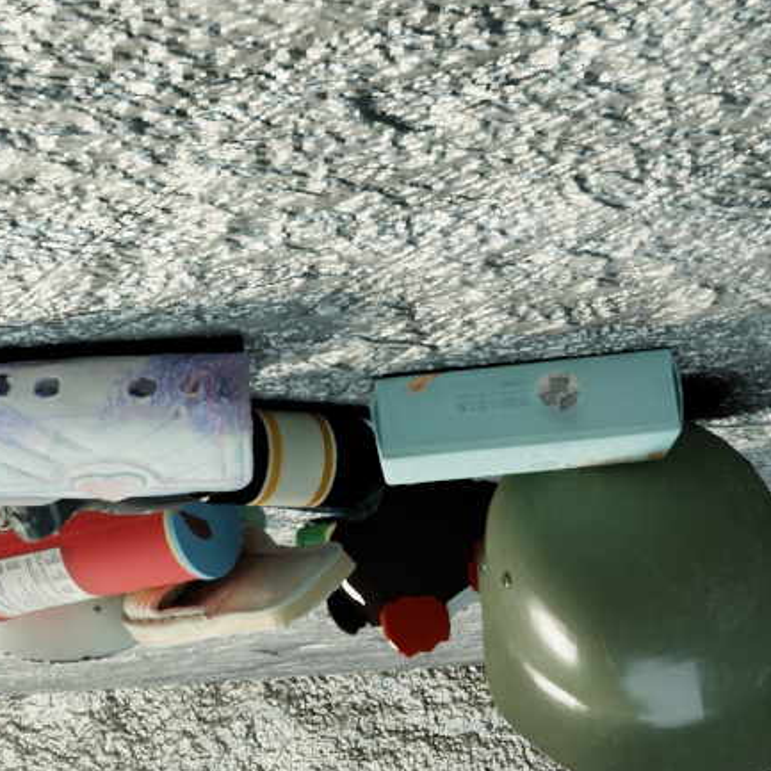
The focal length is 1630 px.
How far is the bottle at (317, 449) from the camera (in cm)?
101.9
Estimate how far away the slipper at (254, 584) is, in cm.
120.6
